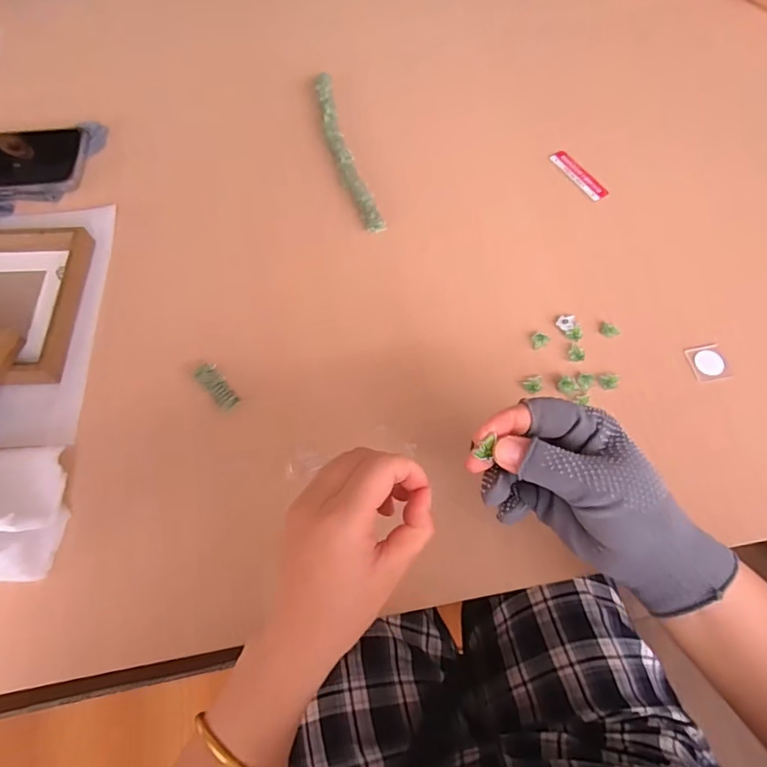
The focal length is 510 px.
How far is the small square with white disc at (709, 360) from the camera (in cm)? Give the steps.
Edge pixels: (701, 345), (714, 380)
Actual span ≈ 3.1 cm
Span in the image = √((714 − 701)² + (380 − 345)²) = 37 px
Distance from the camera = focal length × actual span / span in the image = 510 × 3.1 / 37 = 42.7 cm
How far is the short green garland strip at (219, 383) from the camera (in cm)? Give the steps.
Edge pixels: (198, 365), (232, 408)
Actual span ≈ 4.5 cm
Span in the image = √((232 − 198)² + (408 − 365)²) = 55 px
Distance from the camera = focal length × actual span / span in the image = 510 × 4.5 / 55 = 41.7 cm
